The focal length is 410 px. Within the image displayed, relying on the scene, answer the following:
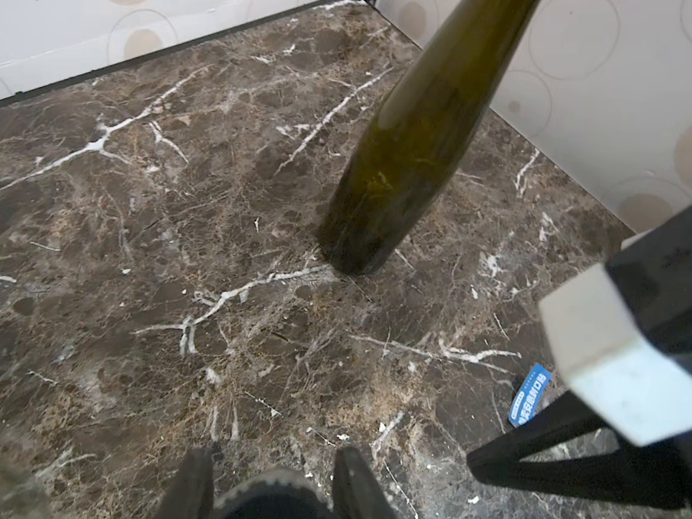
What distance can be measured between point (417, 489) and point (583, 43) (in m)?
0.56

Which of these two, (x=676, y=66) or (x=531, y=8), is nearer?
(x=531, y=8)

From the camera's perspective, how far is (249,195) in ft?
1.39

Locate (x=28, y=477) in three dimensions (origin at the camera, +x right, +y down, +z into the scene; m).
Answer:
(-0.225, 0.145, 0.256)

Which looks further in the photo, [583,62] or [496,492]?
[583,62]

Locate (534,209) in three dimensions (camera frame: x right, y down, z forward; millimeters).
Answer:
(223, -60, 549)

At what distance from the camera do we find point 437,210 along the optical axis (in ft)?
1.64

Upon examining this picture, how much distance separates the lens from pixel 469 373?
16.29 inches

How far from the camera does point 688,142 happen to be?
570 millimetres

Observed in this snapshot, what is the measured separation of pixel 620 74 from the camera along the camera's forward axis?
57.9 cm

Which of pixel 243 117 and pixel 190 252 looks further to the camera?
pixel 243 117

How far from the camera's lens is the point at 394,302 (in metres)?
0.42

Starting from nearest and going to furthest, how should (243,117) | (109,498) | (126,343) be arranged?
(109,498) < (126,343) < (243,117)

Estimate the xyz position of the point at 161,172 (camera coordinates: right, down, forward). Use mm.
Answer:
(-198, -87, 402)

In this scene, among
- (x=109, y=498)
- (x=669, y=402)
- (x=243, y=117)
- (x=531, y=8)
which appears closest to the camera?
(x=669, y=402)

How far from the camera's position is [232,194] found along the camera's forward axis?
41.9cm

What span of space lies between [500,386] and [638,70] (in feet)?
1.37

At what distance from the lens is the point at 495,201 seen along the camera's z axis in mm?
535

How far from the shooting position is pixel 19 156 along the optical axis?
14.02 inches

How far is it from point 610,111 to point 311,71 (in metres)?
0.40

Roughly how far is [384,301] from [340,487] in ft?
1.12

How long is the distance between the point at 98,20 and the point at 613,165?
703 millimetres

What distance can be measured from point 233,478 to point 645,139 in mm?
624
